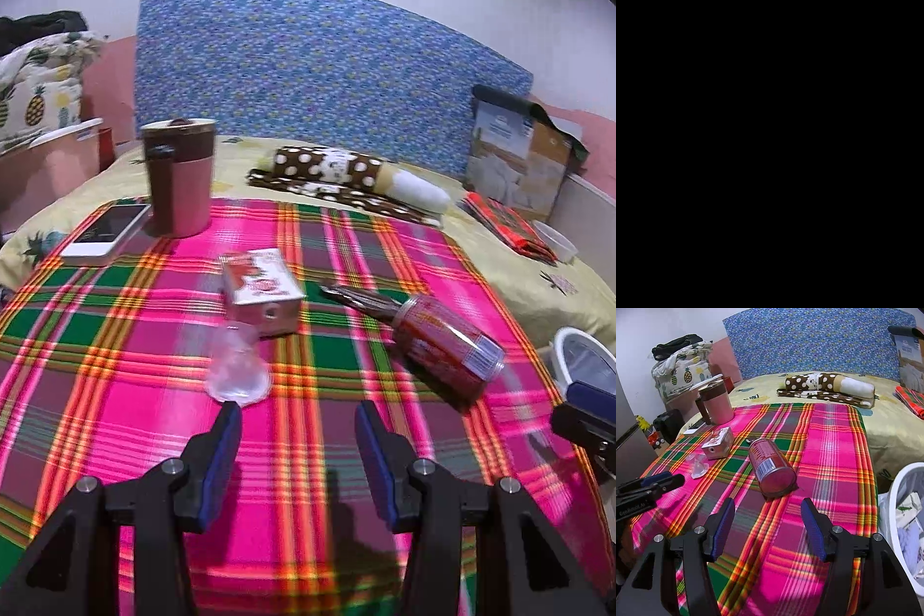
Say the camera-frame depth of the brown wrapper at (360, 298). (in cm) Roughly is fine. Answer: About 27 centimeters from the camera.
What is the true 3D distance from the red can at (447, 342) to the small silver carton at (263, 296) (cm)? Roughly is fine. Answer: I get 13 centimeters.
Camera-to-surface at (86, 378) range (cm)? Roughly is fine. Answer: Estimated at 17 centimeters.
